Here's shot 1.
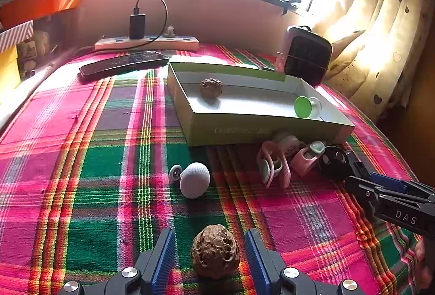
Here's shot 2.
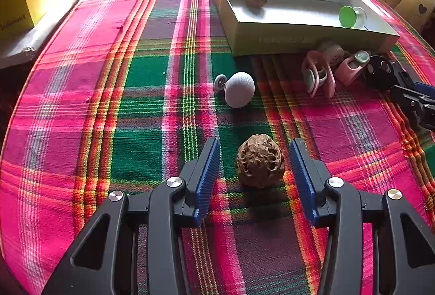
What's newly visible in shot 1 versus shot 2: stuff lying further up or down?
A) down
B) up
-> B
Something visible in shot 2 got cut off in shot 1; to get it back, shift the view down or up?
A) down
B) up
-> A
